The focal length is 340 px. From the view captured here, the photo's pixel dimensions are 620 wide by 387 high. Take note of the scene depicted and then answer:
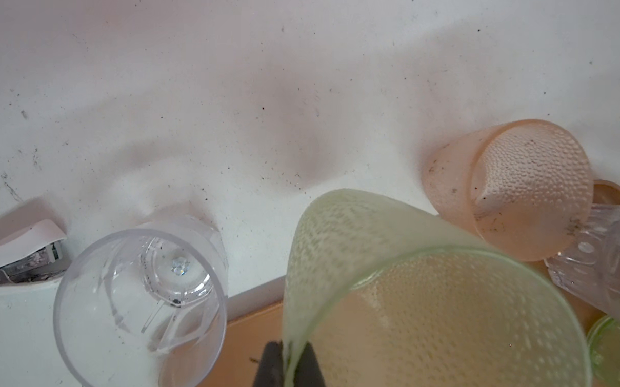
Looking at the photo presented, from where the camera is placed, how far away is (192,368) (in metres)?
0.183

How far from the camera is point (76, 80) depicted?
0.229m

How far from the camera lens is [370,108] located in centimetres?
26.0

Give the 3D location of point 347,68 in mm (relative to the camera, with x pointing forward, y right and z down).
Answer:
(254, 28, -87)

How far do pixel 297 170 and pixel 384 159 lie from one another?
0.067m

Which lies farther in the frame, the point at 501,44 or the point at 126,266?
the point at 501,44

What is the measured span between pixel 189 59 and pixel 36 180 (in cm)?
13.7

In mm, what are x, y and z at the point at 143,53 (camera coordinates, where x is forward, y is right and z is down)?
(233, -119, -94)

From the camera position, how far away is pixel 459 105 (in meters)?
0.269

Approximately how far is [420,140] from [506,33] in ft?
0.329

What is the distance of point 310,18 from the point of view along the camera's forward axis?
0.246 m

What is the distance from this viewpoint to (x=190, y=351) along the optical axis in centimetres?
19.5

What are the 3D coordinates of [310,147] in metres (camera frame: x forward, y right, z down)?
(0.257, -0.001, -0.032)

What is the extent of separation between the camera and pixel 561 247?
206 mm

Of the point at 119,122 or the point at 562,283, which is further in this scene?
the point at 562,283

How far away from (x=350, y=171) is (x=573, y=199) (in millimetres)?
134

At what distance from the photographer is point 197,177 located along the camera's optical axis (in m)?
0.249

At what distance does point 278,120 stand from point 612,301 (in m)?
0.241

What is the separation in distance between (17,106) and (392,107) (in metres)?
0.271

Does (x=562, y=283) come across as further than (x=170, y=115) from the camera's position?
Yes

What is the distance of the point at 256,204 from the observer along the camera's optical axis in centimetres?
25.7
